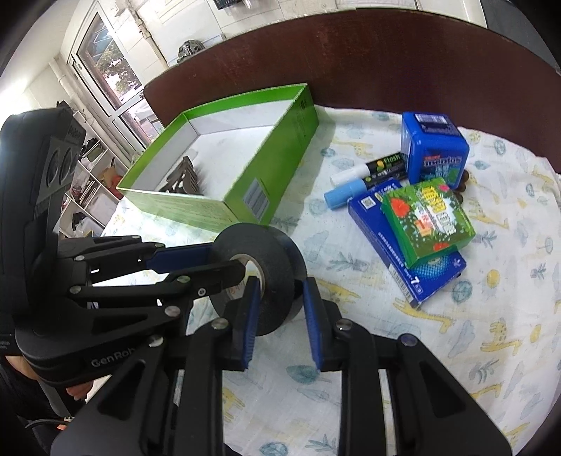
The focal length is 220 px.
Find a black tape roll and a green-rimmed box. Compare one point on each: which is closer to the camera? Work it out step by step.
Black tape roll: at (277, 259), depth: about 12.2 cm
Green-rimmed box: at (246, 143), depth: about 32.0 cm
Comparison: 12.2 < 32.0
Answer: black tape roll
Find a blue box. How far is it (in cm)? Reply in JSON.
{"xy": [435, 149], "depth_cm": 12.8}
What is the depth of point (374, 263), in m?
0.17
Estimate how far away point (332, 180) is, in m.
0.21
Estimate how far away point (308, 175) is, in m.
0.24
